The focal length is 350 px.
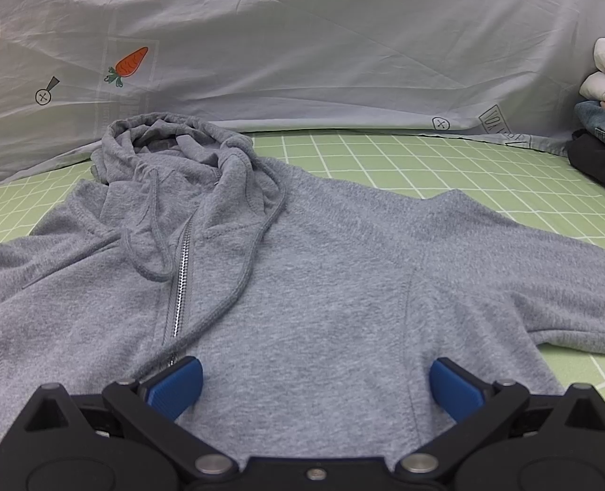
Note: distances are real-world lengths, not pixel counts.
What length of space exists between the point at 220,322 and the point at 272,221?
0.290 feet

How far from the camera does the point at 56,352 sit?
14.7 centimetres

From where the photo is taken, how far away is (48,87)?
36.3 centimetres

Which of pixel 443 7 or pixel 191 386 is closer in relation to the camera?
pixel 191 386

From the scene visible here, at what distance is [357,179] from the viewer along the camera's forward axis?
0.327 meters

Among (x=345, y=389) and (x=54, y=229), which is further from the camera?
(x=54, y=229)

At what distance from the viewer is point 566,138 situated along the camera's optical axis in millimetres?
465

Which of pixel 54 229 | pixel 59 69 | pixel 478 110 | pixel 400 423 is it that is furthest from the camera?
pixel 478 110

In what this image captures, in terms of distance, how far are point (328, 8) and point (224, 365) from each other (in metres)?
0.444

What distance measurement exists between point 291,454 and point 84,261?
177mm

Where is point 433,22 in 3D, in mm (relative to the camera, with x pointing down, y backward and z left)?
(-319, -398, -177)

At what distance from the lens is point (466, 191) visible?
0.314 metres

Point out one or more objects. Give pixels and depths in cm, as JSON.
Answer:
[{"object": "grey hoodie", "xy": [322, 279], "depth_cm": 19.7}, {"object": "green checked bed sheet", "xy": [407, 161], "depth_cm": 37.4}]

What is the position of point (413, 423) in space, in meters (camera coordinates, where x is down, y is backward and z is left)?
(0.066, -0.113, -0.041)

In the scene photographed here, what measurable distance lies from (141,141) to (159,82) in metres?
0.088

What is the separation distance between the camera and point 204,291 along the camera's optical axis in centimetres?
18.9

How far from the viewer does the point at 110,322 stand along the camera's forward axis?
16.6 centimetres

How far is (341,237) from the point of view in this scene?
0.225 meters
